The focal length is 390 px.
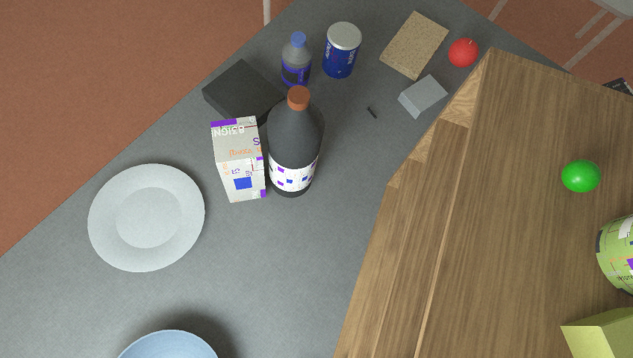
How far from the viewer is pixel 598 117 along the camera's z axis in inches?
16.06

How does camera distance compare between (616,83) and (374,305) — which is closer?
(374,305)

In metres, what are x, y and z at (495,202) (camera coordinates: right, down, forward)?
(0.165, 0.022, 0.363)

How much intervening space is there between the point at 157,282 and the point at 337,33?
602mm

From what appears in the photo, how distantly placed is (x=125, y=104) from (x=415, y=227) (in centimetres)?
143.7

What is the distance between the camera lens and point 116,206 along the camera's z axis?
0.750 metres

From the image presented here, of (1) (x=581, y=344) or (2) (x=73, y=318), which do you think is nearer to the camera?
(1) (x=581, y=344)

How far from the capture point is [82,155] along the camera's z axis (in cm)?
147.6

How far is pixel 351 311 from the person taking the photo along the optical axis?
2.363ft

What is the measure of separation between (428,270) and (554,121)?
8.43 inches

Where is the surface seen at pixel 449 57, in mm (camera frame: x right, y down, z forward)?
(316, -289, 930)

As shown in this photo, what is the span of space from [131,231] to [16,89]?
1.240 meters

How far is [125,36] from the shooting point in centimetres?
167.7

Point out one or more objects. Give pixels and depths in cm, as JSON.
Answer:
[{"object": "ball", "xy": [581, 175], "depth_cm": 35.1}, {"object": "plate", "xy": [145, 218], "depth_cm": 75.0}, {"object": "can", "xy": [341, 49], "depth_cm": 80.8}, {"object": "bottle", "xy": [293, 142], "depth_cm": 57.1}]

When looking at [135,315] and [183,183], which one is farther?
[183,183]

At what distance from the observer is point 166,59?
1.658 m

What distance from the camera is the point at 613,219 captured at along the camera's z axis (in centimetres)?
36.8

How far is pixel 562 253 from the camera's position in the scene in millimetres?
351
